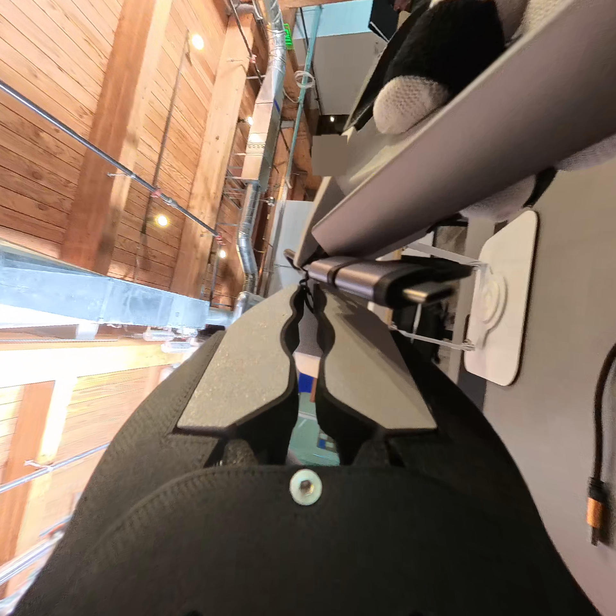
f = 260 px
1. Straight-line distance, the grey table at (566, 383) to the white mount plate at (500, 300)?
6.0 inches.
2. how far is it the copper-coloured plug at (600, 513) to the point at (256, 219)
187.5 inches.
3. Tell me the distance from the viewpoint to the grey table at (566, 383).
9.1 inches.
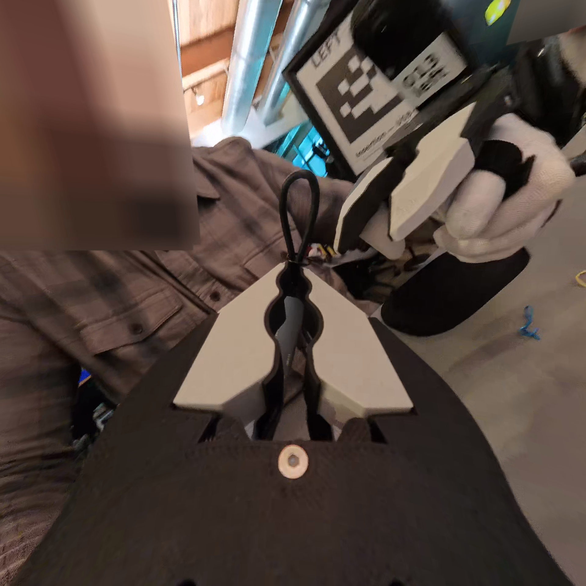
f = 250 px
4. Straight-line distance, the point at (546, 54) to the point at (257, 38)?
115.8 inches.
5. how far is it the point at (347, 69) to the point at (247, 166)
15.1 inches.
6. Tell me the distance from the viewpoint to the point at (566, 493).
5.2 inches.
